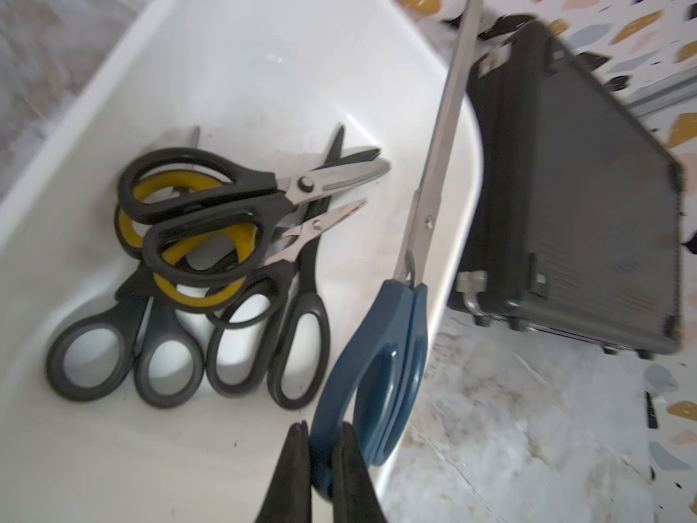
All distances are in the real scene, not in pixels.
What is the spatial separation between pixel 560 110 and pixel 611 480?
0.412 m

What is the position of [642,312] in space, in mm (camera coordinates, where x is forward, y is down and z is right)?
(276, 41, 250)

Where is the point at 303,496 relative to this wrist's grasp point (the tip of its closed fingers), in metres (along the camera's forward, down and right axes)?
(-0.029, -0.003, -0.002)

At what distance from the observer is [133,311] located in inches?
5.06

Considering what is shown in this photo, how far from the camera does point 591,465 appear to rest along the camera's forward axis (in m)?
0.351

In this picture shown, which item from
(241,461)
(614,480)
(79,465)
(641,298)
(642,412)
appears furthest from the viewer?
(642,412)

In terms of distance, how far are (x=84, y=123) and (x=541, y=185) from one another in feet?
0.779

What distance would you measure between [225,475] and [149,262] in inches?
4.53

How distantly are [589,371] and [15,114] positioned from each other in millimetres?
509

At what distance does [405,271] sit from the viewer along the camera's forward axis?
0.104 metres

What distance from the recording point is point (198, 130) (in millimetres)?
150

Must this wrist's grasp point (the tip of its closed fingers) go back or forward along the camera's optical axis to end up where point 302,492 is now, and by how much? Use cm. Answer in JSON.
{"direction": "back", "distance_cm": 2.8}

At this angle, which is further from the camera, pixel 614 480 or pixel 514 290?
pixel 614 480

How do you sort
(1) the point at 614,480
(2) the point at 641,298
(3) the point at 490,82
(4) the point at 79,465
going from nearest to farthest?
(4) the point at 79,465 < (3) the point at 490,82 < (2) the point at 641,298 < (1) the point at 614,480

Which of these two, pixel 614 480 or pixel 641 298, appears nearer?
pixel 641 298

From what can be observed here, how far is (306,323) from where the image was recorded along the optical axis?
6.98 inches

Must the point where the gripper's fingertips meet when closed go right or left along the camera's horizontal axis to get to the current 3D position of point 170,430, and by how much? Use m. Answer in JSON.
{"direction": "left", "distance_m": 0.081}

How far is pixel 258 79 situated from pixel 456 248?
142 millimetres

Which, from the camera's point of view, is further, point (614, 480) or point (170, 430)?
point (614, 480)

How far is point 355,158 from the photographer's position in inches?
7.73

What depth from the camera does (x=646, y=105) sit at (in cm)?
45.4

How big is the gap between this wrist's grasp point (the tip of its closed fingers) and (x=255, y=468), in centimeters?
9.6

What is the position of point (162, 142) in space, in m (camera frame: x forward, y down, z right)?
(0.141, -0.056, -0.094)

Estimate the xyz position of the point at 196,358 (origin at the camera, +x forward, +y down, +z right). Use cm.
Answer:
(14.2, 4.6, -7.8)

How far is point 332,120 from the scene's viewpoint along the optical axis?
0.195 metres

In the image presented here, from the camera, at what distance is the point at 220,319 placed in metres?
0.145

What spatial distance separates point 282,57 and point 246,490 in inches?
9.25
